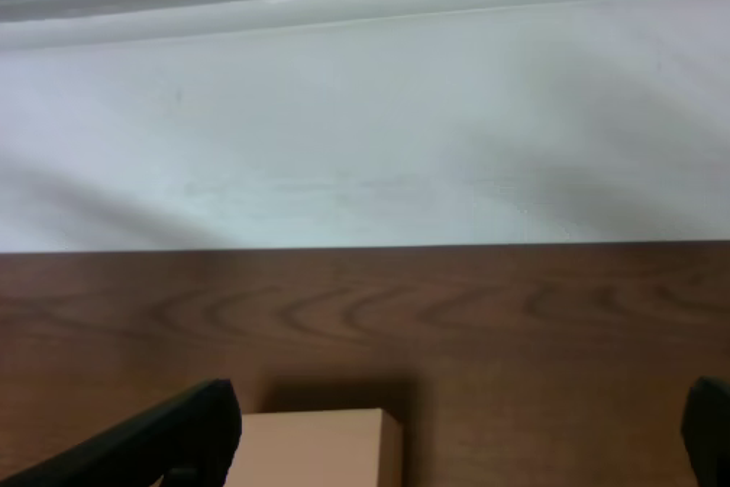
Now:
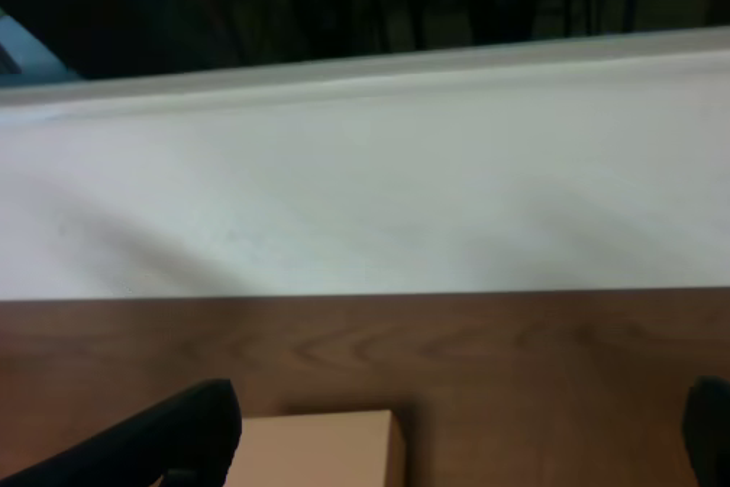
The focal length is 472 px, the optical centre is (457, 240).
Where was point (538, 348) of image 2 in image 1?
[550, 315]
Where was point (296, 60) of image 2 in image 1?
out of view
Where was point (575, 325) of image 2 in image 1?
[593, 287]
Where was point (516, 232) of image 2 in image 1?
[528, 185]
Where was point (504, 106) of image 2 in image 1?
[517, 33]
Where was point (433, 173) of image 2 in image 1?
[424, 118]
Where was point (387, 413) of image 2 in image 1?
[378, 412]
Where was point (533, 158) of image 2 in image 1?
[553, 100]
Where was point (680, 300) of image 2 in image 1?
[716, 257]
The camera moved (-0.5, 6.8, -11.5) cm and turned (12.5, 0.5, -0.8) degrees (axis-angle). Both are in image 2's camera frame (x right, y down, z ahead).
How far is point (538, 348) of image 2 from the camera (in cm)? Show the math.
Same point in image 1: (550, 315)
Lens distortion: small
Without the rotation = (550, 315) rotated by (-12.5, -0.5, 0.8) degrees = (549, 427)
Disparity in y = 427 - 348 = 79 px
Pixels from centre = 427 - 240 = 187 px
Depth = (focal length * move down - pixels from centre * move ahead) / disparity = (472 * 6.8 - 187 * (-11.5)) / 79 = (3209.6 - (-2150.5)) / 79 = 5360.1 / 79 = 67.8 cm
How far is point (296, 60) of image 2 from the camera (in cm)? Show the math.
Same point in image 1: out of view, so can't triangulate
Estimated depth ≈ 55.2 cm
